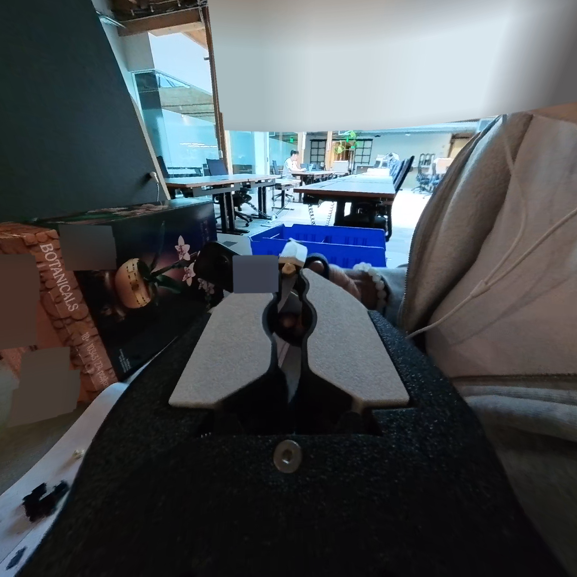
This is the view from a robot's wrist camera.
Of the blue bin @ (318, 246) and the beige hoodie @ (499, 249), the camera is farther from the blue bin.
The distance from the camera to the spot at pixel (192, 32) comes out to 4.137 m.
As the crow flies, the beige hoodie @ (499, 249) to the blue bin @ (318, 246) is 0.301 m.
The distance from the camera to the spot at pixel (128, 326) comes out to 0.294 m.
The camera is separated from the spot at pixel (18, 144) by 0.280 m.
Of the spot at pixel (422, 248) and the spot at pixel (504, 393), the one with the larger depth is the spot at pixel (422, 248).
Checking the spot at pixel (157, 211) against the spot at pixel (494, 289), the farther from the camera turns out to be the spot at pixel (157, 211).
